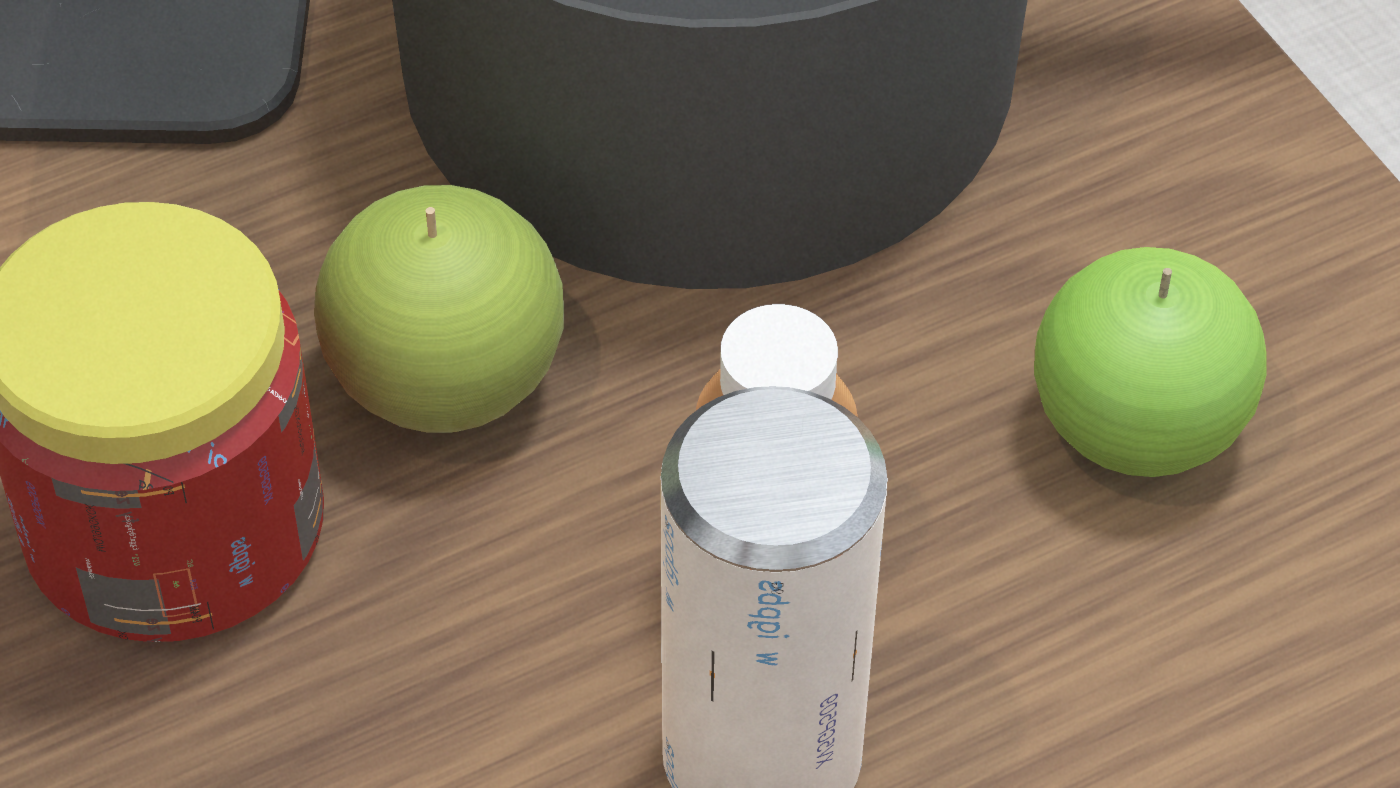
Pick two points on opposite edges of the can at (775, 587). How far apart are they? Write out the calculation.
Real size ≈ 5.2 cm
Edge pixels: (661, 587), (877, 587)
Apparent size = 877 - 661 = 216 px
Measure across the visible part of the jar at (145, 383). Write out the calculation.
Real size ≈ 12.0 cm
Edge pixels: (118, 204), (185, 639)
Apparent size = sqrt((185 - 118)^2 + (639 - 204)^2) = 440 px
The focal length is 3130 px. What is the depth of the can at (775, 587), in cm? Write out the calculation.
Depth = focal length * real size / apparent size = 3130 * 5.2 / 216 = 75.4 cm
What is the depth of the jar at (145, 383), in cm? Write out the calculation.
Depth = focal length * real size / apparent size = 3130 * 12.0 / 440 = 85.4 cm
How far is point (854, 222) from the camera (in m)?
0.93
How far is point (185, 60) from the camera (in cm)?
97.7
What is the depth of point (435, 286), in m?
0.86
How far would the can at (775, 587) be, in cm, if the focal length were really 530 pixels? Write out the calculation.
Depth = focal length * real size / apparent size = 530 * 5.2 / 216 = 12.8 cm
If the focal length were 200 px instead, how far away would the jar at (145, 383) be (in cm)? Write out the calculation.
Depth = focal length * real size / apparent size = 200 * 12.0 / 440 = 5.5 cm
